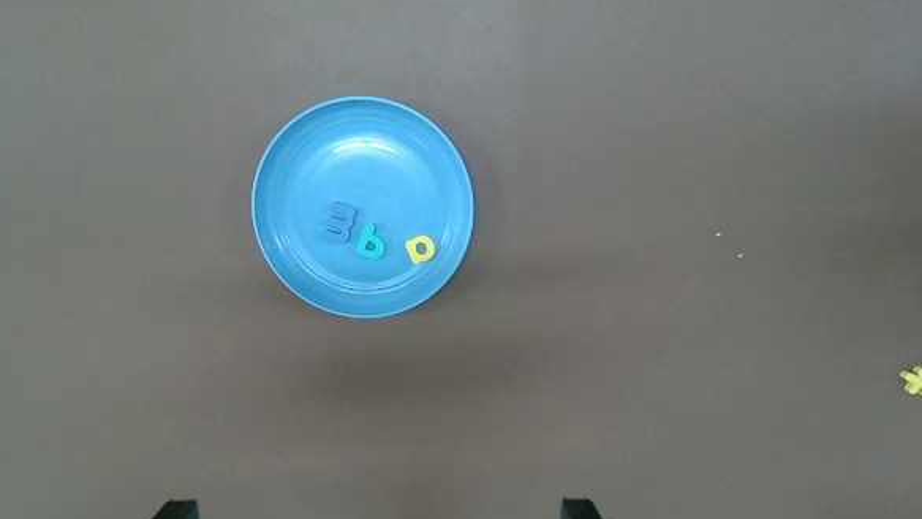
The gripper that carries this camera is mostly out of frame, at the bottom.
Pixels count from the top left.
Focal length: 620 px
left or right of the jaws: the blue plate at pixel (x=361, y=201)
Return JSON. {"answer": "left"}
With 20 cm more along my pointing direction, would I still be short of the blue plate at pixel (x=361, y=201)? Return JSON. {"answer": true}
